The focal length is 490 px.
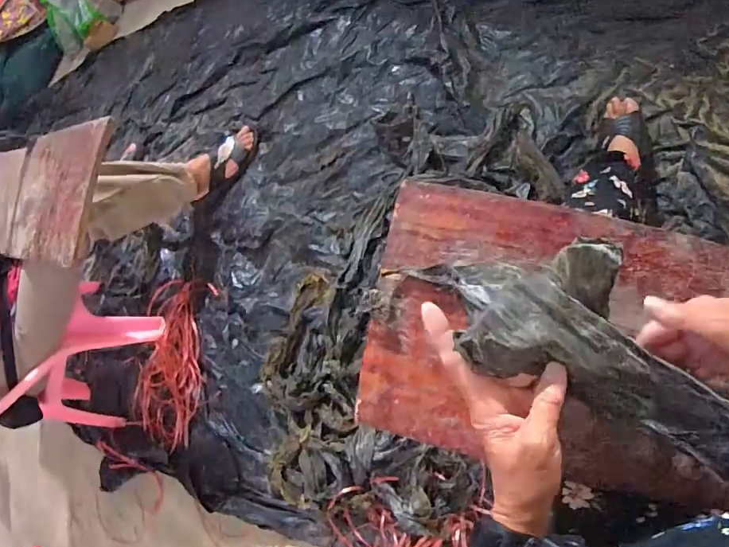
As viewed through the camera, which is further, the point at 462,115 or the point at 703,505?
the point at 462,115

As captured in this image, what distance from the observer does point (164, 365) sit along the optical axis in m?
1.144

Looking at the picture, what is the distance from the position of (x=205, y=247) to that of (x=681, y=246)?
1.075 m

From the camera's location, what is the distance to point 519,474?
11.56 inches

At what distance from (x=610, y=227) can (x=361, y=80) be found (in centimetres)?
89.0

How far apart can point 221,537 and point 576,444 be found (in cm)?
92.3

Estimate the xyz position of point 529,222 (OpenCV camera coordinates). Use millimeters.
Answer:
(151, -49, 437)

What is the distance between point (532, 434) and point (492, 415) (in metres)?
0.031

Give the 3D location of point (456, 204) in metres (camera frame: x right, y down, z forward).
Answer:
(0.086, -0.067, 0.467)

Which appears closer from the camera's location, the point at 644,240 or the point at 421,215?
the point at 644,240

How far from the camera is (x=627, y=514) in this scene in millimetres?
386

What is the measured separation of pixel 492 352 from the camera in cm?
30.7

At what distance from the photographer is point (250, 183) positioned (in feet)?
3.866

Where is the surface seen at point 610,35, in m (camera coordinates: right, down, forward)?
(0.493, -0.558, 0.905)

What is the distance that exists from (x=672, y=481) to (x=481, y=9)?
110.2 centimetres

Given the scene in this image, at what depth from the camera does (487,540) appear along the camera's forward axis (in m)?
0.304

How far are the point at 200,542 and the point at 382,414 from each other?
84.7 cm

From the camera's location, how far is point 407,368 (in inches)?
18.58

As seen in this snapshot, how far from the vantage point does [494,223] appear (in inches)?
17.68

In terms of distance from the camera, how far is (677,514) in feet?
1.166
